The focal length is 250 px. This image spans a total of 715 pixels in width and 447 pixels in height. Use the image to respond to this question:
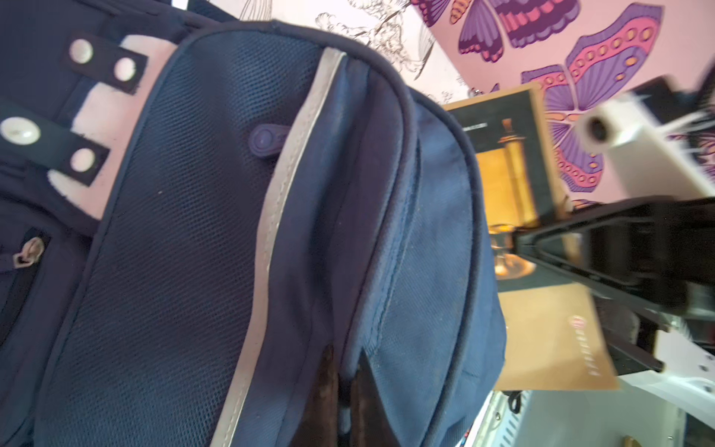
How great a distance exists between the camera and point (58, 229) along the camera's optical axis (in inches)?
5.32

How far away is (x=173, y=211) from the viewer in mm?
119

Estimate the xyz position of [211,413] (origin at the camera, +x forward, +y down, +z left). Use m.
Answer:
(0.115, 0.084, 0.060)

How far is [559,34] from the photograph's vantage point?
1.295 feet

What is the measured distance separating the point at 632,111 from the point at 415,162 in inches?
7.71

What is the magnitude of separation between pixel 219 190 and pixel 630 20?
0.559 m

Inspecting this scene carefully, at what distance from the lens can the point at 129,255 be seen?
0.122 m

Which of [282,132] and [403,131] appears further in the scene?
[282,132]

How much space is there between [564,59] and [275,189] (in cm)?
54.7

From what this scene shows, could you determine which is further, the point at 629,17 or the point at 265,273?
the point at 629,17

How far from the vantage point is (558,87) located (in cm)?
43.6

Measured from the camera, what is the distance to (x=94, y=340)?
0.121 metres

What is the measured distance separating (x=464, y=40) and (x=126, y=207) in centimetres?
58.9

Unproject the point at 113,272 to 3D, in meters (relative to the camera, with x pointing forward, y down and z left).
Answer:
(0.123, 0.025, 0.113)

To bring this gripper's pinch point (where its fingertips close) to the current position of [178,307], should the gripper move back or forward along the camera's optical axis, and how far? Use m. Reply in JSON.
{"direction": "forward", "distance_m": 0.023}

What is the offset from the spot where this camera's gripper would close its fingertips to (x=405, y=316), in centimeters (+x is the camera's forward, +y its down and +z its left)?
(0.3, -1.5, -2.5)

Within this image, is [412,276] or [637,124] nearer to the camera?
[412,276]

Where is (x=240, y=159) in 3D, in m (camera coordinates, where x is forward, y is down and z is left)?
(0.110, -0.024, 0.045)

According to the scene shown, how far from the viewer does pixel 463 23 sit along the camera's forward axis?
0.467 m

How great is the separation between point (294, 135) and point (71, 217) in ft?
0.452

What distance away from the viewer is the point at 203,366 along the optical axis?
0.115 m

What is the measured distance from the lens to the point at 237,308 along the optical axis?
0.116 m

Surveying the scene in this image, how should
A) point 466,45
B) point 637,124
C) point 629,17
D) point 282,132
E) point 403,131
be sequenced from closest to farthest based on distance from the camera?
1. point 403,131
2. point 282,132
3. point 637,124
4. point 629,17
5. point 466,45

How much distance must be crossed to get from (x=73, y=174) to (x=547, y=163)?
307mm

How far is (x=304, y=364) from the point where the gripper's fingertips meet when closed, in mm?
19

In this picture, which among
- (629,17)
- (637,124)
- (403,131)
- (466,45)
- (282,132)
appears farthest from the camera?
(466,45)

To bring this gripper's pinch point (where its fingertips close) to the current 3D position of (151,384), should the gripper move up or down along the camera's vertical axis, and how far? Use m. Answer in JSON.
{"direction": "down", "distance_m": 0.023}
